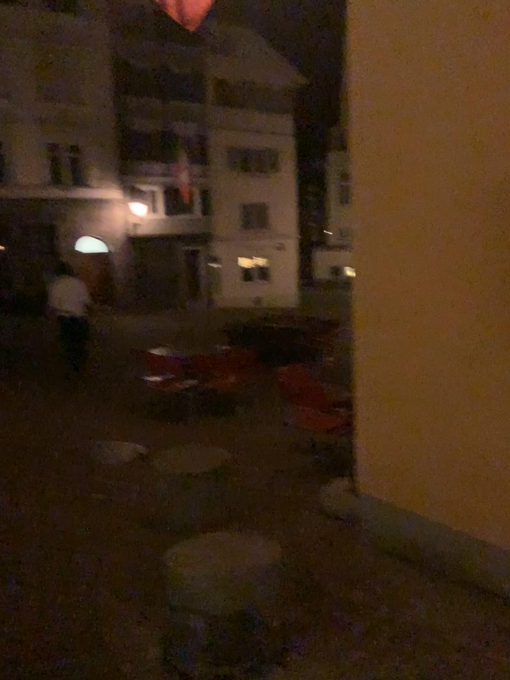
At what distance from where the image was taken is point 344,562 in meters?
3.15

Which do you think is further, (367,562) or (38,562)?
(38,562)

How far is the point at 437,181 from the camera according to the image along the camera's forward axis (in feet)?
8.86

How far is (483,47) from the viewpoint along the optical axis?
2461 millimetres

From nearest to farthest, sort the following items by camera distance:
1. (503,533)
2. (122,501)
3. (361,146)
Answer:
(503,533)
(361,146)
(122,501)

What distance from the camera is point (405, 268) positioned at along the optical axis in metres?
2.92

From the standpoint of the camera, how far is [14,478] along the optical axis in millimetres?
4614

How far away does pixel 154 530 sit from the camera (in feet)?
12.2

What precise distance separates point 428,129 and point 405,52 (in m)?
0.36

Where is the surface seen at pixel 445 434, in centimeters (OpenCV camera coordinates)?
(88, 43, 286)

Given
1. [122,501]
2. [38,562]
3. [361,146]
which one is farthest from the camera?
[122,501]

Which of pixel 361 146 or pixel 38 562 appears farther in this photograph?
pixel 38 562

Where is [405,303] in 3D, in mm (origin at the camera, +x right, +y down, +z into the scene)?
(713, -174, 2949)

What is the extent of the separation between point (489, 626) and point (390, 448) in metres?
0.91

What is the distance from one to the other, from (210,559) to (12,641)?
97 cm

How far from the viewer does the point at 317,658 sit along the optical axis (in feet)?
8.00

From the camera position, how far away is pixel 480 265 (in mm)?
2616

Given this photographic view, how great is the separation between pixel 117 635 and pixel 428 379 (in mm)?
1782

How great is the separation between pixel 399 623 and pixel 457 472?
70 cm

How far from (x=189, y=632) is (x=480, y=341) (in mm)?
1665

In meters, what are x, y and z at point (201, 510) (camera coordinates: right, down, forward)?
(-0.33, 1.06, 3.91)

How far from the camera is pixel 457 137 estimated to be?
260 centimetres
